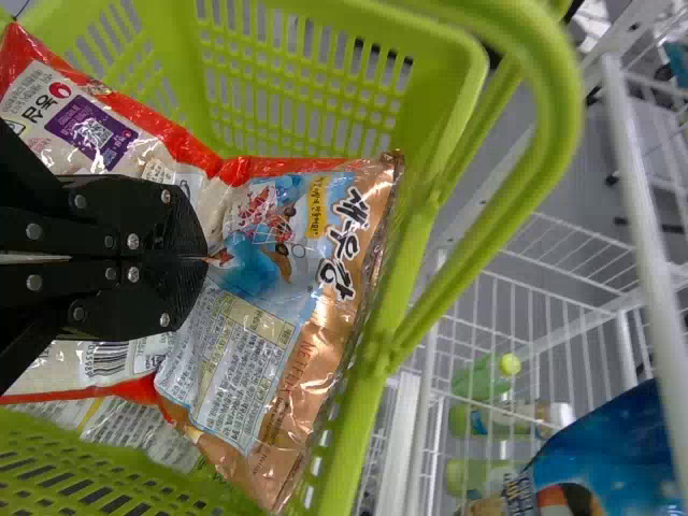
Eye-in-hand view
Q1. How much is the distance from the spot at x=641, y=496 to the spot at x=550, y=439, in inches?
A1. It's about 3 inches.

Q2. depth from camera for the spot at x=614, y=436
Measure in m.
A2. The depth is 0.28 metres.

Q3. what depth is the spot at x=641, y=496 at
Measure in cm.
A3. Roughly 26 centimetres from the viewpoint.

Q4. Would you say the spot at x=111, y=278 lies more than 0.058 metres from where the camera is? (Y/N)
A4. Y

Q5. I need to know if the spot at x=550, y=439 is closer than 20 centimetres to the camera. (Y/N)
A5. N

